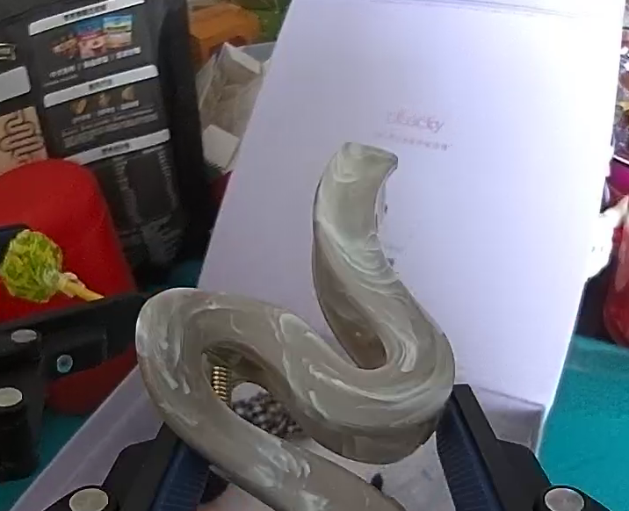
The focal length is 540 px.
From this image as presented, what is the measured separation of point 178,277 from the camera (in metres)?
0.450

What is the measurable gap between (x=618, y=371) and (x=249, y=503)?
252mm

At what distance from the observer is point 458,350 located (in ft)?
0.892

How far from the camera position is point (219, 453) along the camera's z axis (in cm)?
9.5

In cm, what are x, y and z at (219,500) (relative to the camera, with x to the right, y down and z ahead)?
(-5.4, 13.9, 28.1)

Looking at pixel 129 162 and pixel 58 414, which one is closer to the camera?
pixel 58 414

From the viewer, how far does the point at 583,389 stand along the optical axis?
0.313 metres

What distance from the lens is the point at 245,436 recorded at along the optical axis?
0.097 metres

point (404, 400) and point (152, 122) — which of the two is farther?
point (152, 122)

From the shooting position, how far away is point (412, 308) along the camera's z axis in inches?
4.22

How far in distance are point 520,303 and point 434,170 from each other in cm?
8.7

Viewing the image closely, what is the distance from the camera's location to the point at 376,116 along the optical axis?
0.311 meters

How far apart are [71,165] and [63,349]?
212 millimetres

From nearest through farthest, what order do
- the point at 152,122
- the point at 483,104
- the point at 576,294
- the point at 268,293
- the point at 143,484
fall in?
the point at 143,484, the point at 576,294, the point at 483,104, the point at 268,293, the point at 152,122

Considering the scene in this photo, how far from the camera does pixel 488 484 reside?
0.082 metres

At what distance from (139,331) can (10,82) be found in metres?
0.327

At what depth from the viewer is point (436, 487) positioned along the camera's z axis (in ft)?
0.916

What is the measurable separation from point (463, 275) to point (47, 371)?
213mm

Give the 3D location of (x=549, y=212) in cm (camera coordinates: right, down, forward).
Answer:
(12.2, -2.2, 26.3)

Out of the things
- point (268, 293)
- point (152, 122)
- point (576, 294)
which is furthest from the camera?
point (152, 122)

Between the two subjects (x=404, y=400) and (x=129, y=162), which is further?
(x=129, y=162)

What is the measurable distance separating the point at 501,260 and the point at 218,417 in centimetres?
20.9

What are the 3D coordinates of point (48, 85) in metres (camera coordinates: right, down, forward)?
(-0.190, -0.121, 0.340)
